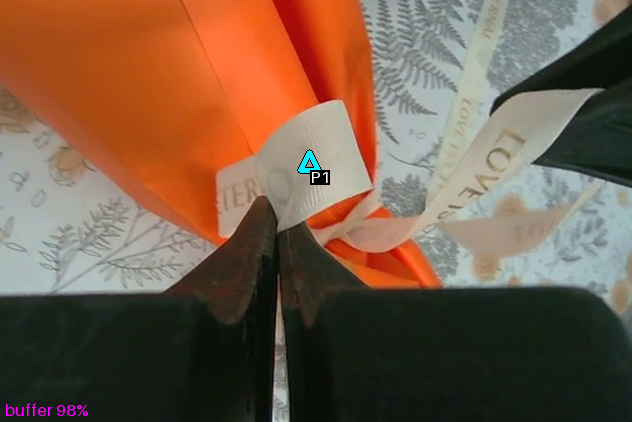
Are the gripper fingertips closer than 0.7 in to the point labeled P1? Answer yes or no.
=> no
